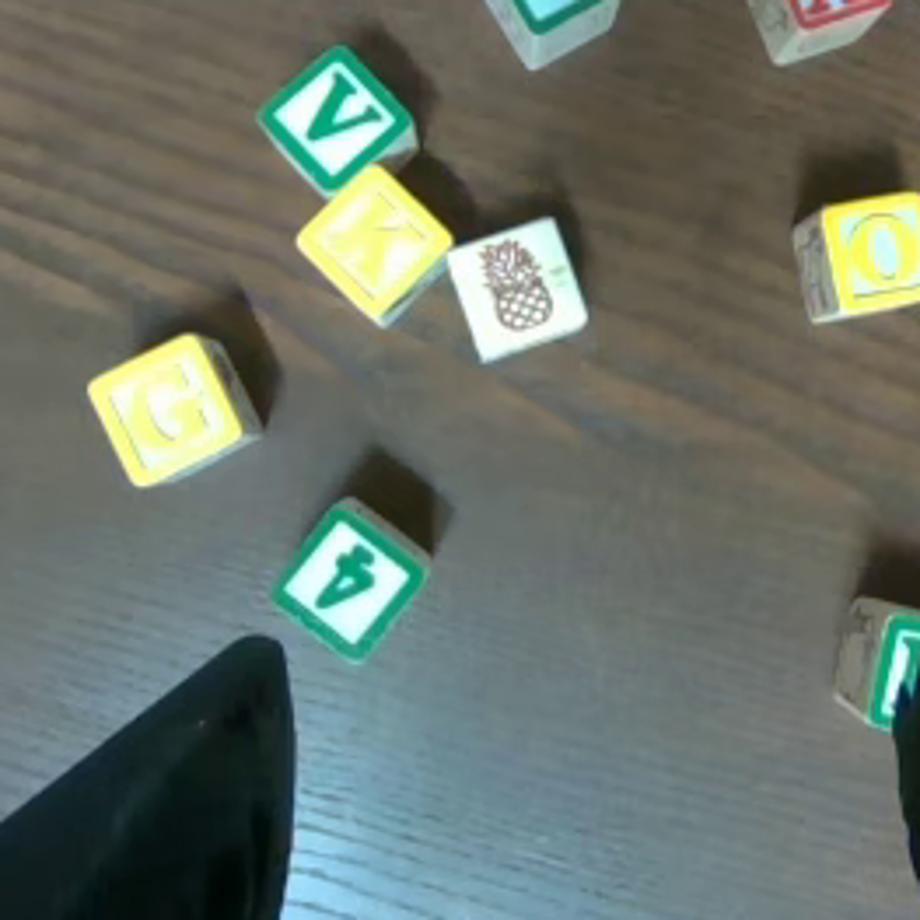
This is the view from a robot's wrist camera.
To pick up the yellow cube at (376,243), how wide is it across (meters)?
0.033
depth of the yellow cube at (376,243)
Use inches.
11.7
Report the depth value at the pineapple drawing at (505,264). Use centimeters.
29.9
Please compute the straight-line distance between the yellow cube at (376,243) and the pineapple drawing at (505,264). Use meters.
0.034
